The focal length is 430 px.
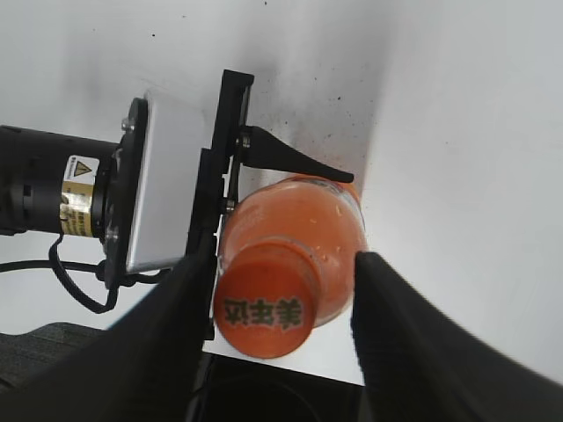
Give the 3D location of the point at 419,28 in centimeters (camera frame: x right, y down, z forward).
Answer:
(11.2, -13.8, 36.0)

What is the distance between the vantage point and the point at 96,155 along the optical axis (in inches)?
10.54

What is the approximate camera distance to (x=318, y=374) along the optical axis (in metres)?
0.414

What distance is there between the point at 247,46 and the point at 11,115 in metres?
0.252

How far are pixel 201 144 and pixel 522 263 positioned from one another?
30.1 centimetres

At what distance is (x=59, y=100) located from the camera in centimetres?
43.0

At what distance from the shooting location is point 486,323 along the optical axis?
380 millimetres

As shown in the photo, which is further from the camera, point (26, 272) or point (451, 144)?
point (26, 272)

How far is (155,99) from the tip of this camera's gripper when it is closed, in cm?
11.5

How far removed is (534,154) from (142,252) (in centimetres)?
31.9

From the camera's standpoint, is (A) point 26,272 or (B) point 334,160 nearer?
(B) point 334,160

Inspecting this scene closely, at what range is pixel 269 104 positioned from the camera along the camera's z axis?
390mm

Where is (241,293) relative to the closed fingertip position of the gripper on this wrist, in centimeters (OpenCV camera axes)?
(-1.2, 0.6, 1.8)

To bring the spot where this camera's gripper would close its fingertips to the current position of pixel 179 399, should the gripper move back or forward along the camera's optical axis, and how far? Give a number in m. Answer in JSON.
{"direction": "back", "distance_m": 0.026}

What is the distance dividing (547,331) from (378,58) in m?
0.275

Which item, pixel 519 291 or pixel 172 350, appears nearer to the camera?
pixel 172 350

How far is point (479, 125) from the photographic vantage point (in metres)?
0.360

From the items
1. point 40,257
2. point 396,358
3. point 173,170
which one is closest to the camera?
point 396,358

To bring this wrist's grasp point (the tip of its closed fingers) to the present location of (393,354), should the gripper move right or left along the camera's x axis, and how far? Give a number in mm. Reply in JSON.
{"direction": "right", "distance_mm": 22}

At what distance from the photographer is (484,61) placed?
1.162 ft

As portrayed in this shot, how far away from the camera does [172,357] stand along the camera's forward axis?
9.0 cm

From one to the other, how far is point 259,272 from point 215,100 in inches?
11.41

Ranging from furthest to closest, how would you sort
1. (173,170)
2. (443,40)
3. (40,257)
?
(40,257), (443,40), (173,170)

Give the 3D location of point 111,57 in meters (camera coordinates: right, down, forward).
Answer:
(-0.164, -0.131, 0.414)

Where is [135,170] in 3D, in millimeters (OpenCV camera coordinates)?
(-68, -11, 198)

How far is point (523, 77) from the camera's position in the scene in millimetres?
350

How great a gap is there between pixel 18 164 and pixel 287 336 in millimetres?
202
